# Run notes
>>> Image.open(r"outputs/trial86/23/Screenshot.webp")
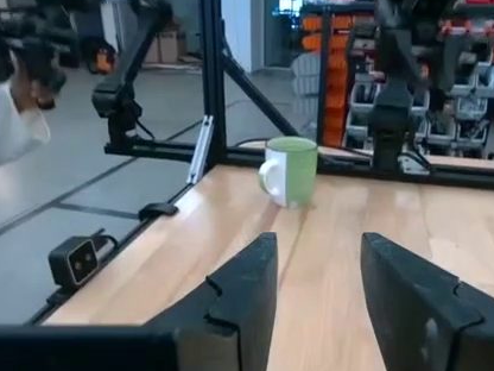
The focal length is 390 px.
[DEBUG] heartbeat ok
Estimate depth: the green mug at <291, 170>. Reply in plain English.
I'd say 23.9 inches.

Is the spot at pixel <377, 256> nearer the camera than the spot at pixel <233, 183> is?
Yes

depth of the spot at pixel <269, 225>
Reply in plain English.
Around 23.5 inches.

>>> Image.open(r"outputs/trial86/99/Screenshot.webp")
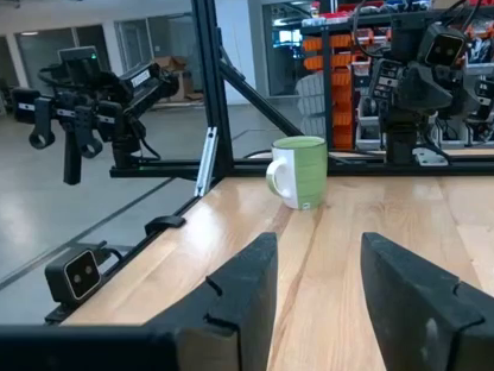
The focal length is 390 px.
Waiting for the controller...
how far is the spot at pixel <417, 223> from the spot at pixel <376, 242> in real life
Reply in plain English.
Best guess: 18.4 inches.

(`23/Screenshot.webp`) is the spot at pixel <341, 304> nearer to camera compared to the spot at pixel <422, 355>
No

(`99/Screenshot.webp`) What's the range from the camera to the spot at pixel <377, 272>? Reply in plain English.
The depth is 3.6 inches.

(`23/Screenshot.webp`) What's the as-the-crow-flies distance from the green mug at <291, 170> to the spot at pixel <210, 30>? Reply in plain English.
I get 13.2 inches.

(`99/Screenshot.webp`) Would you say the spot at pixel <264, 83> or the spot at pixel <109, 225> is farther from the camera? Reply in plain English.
The spot at pixel <264, 83>, it's more distant.

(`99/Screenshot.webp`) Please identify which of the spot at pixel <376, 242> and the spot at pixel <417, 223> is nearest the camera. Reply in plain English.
The spot at pixel <376, 242> is in front.

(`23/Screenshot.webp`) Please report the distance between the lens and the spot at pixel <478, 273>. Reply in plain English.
The depth is 18.4 inches.

